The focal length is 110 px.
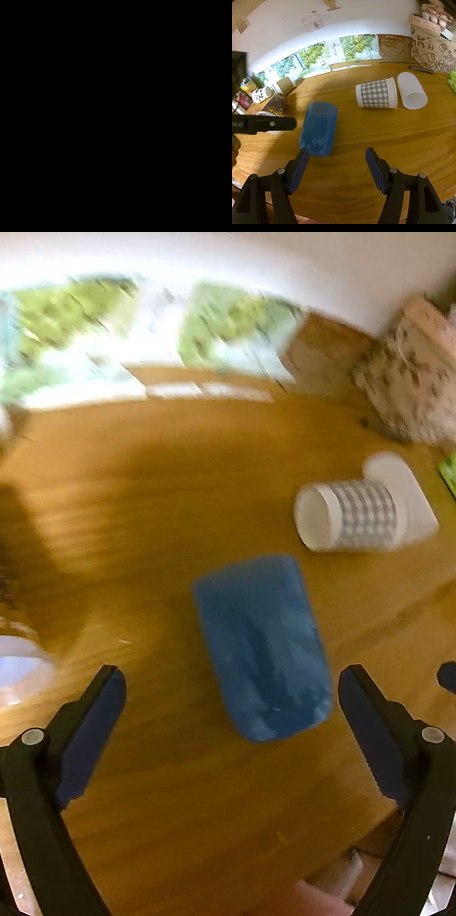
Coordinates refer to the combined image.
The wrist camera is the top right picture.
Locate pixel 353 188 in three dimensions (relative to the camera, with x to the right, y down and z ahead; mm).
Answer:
(20, 136, 155)

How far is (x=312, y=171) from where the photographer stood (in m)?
0.186

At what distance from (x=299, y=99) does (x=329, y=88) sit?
0.105 metres

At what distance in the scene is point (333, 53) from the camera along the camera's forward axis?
1.365ft

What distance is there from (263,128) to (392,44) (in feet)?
1.680

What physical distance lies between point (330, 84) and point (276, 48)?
334mm

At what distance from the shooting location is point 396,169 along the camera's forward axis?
7.2cm

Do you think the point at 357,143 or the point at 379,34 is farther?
the point at 379,34

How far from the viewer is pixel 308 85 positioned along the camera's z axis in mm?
367

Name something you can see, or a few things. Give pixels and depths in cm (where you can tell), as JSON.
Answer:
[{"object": "printed bag", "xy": [432, 52]}, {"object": "pen", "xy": [421, 70], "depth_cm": 29.9}, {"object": "checked paper cup", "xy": [376, 96], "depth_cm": 20.5}, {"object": "translucent white cup", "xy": [412, 93], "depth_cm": 18.8}]

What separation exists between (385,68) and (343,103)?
213 millimetres

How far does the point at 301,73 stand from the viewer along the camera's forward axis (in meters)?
0.441

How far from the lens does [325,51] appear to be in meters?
0.406

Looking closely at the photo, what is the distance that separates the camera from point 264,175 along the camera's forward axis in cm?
19.1

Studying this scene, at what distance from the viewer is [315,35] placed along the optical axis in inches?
13.44

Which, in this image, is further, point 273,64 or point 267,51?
point 273,64

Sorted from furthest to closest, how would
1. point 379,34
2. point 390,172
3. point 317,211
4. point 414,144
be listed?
point 379,34, point 414,144, point 317,211, point 390,172

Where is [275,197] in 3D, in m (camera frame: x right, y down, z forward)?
(-0.042, 0.052, 0.039)
